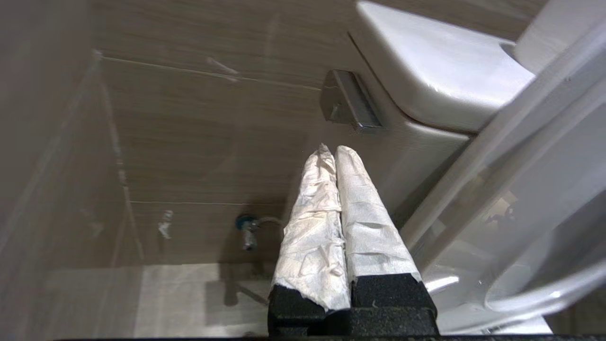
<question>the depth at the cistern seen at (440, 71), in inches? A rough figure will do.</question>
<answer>Its depth is about 9 in.</answer>
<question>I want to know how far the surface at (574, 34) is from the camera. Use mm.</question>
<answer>The depth is 272 mm.</answer>
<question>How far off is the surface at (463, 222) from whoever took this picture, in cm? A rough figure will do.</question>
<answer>Its depth is about 22 cm.</answer>
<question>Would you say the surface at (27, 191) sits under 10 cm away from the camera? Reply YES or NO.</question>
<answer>NO</answer>
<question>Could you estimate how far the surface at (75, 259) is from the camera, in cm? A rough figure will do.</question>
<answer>The camera is 35 cm from the surface at (75, 259).</answer>
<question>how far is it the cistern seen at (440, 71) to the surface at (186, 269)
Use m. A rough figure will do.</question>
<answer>The distance is about 0.80 m.</answer>
